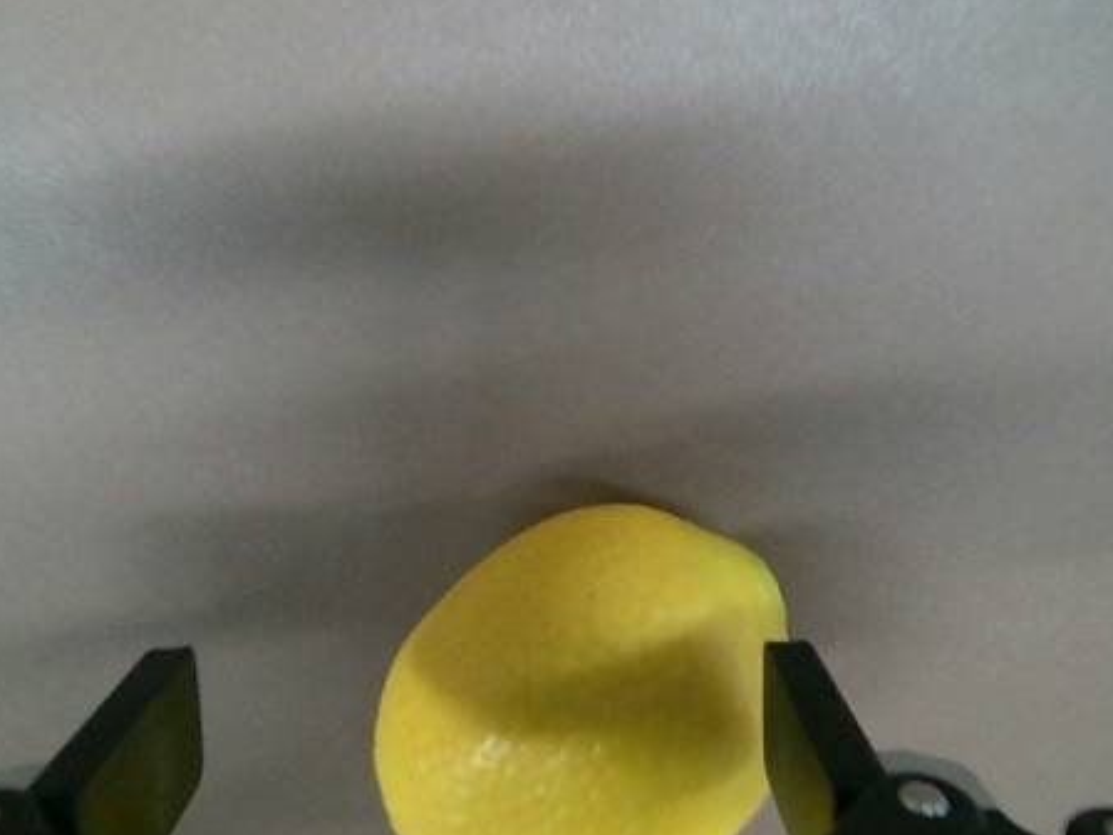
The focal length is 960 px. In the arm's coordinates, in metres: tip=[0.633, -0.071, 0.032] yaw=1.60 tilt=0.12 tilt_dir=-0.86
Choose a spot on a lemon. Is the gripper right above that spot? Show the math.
Lemon: pixel (578, 739)
Spot straight below the gripper: (483, 657)
Offset right in the picture ≈ 0.017 m
Offset up in the picture ≈ 0.001 m
Picture right, in the arm's axes = (cos(yaw), sin(yaw)) = (cos(1.60), sin(1.60)) = (-0.029, 1.000)
Picture up, in the arm's axes = (-sin(yaw), cos(yaw)) = (-1.000, -0.029)
Move = offset right × picture right + offset up × picture up = 0.017 × (-0.029, 1.000) + 0.001 × (-1.000, -0.029) = (-0.001, 0.017) m
Target = tip + move = (0.633, -0.071) + (-0.001, 0.017) = (0.632, -0.054) m
Distance to move = √((-0.001)² + 0.017²) = 0.017 m
Lined up (within 0.02 m)? 0.017 < 0.02, so yes
